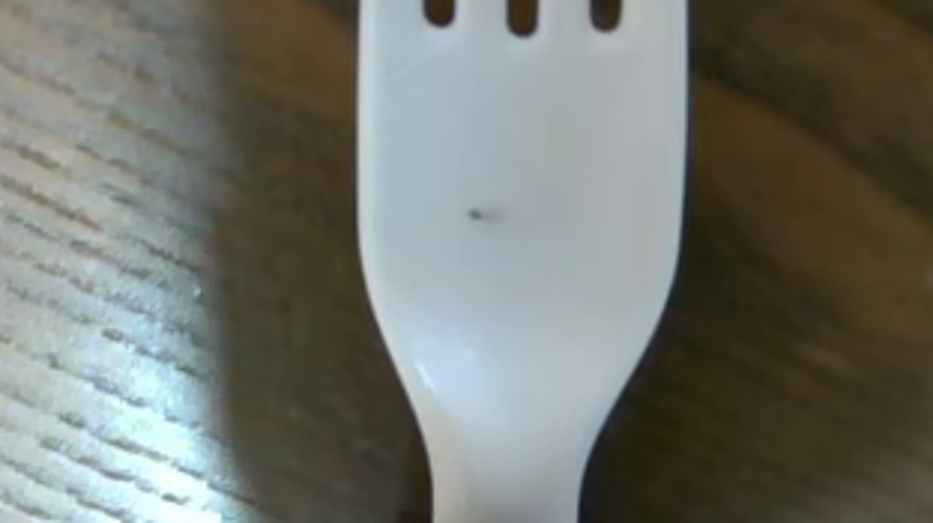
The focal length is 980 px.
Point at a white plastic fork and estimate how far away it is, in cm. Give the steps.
Location: (524, 130)
Endpoints: (369, 283), (668, 283)
Size in pixels = 668 − 369 = 299 px
Real size ≈ 2.5 cm
Depth = focal length × real size ÷ size in pixels = 980 × 2.5 ÷ 299 = 8.2 cm
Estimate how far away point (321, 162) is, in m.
0.08
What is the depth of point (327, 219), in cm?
8.3
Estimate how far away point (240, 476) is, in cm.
9.2
